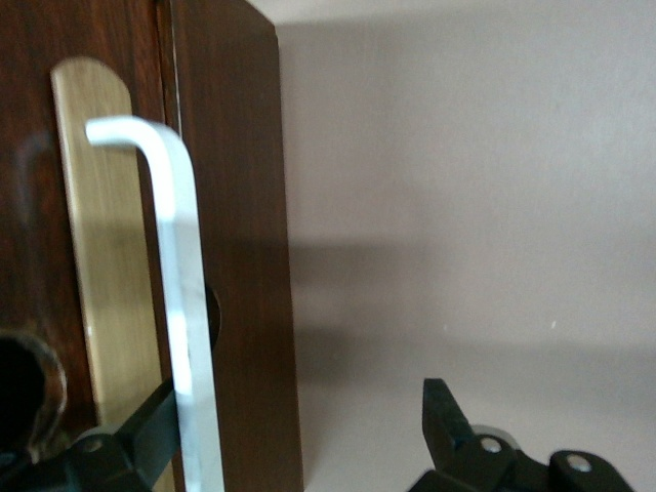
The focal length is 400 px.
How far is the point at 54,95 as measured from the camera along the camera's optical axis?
5.16 inches

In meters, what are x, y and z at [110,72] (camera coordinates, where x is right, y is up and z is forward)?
(-0.082, 0.066, 0.147)

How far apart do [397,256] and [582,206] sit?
112 millimetres

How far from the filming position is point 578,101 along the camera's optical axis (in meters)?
0.219

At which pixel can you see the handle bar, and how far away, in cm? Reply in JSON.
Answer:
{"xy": [189, 327], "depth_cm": 13.0}

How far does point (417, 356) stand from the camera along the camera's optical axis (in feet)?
0.888

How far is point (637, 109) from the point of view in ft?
0.691

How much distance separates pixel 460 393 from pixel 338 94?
0.215 m

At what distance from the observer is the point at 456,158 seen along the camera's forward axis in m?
0.246

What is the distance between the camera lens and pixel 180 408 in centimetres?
13.3

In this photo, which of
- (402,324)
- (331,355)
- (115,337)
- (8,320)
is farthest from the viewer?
(331,355)

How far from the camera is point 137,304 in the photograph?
6.12 inches

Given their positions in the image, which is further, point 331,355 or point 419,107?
point 331,355

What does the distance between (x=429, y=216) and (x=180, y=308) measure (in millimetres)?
175

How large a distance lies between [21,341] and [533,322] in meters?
0.252

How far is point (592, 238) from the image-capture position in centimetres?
22.5

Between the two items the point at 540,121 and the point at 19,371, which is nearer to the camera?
the point at 19,371

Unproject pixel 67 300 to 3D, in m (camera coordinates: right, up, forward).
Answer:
(-0.091, -0.017, 0.136)
